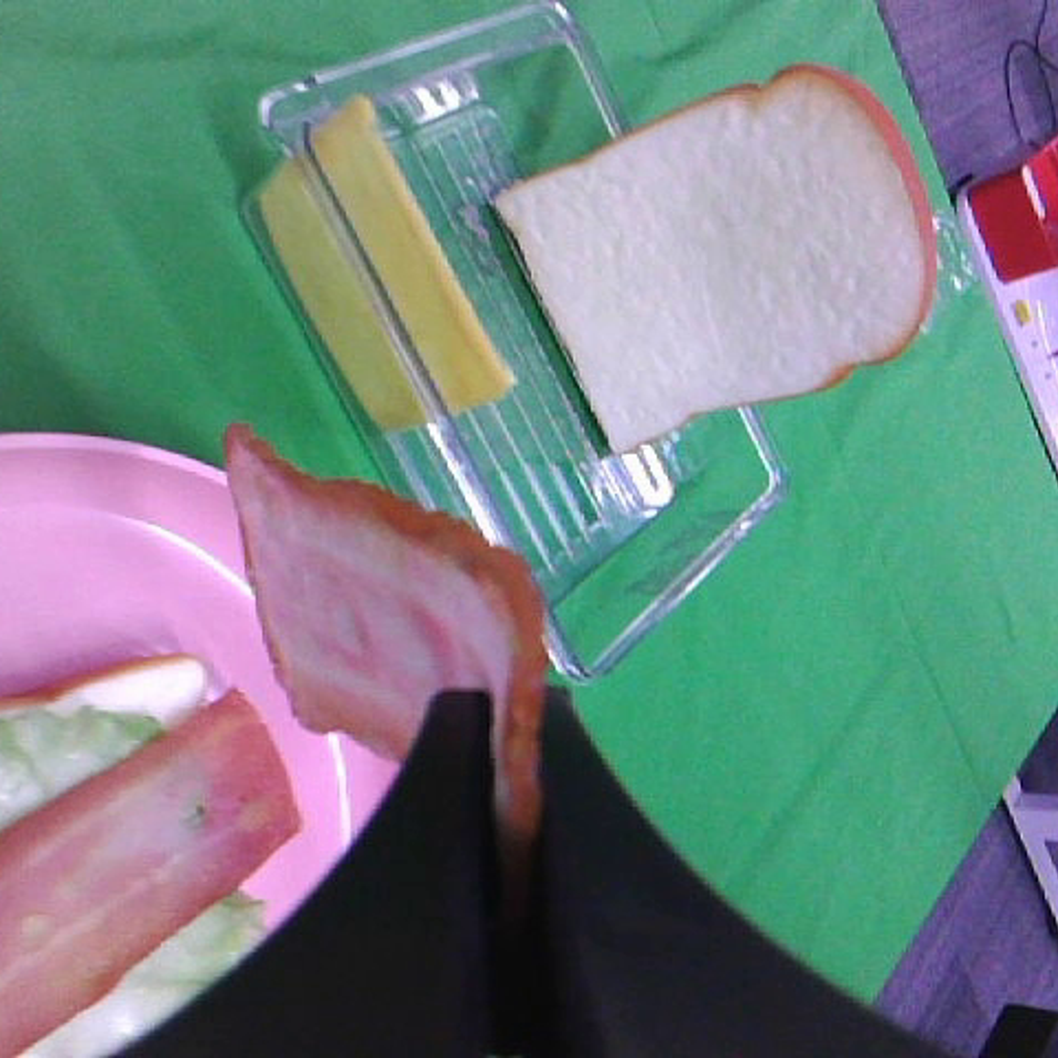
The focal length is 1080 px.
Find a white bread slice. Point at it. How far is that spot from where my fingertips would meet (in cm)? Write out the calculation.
Where the fingertips would meet: at (491, 766), depth: about 12.1 cm
White bread slice: at (732, 254), depth: about 36.2 cm
Ahead = object depth - fingertip depth = 36.2 - 12.1 = 24.1 cm
Right of the fingertips: about 8.0 cm
Down from the fingertips: about -10.7 cm
Distance = sqrt(ahead^2 + right^2 + down^2) = sqrt(24.1^2 + 8.0^2 + (-10.7)^2) = 27.6 cm
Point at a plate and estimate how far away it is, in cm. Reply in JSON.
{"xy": [3, 563], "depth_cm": 26.6}
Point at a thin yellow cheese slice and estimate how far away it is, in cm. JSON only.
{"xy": [459, 353], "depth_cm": 29.7}
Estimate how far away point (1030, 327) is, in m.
1.769
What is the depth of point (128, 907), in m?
0.249
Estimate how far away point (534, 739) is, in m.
0.101
